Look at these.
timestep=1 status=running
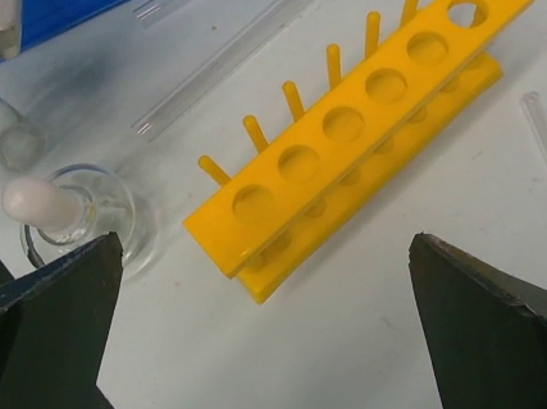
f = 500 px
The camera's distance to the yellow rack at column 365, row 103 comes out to 27 cm.
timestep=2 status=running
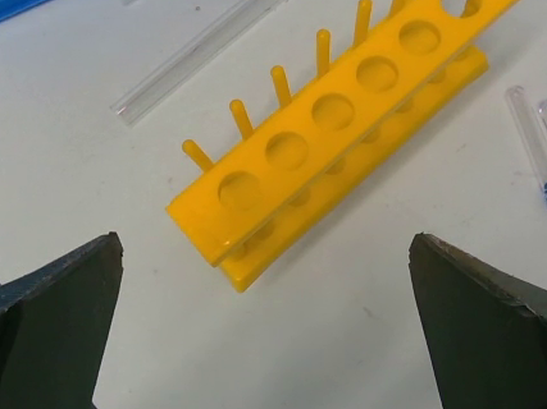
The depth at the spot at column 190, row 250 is 34 cm.
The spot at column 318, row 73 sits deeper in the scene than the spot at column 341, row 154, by 9 cm.
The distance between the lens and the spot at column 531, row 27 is 36 cm.
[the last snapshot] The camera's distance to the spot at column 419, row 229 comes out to 33 cm.
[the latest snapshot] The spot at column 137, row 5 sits 40 cm from the camera.
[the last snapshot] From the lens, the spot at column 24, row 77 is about 40 cm away.
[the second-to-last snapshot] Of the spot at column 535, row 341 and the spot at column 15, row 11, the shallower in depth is the spot at column 535, row 341.
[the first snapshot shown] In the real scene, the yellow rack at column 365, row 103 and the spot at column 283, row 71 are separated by 13 cm, point to point.
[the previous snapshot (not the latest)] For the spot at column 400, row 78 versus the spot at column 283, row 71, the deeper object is the spot at column 283, row 71.
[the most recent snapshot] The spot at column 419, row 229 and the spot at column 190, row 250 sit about 15 cm from each other.
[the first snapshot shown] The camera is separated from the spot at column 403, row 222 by 33 cm.
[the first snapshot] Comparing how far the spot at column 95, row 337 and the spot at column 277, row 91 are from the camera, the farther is the spot at column 277, row 91.
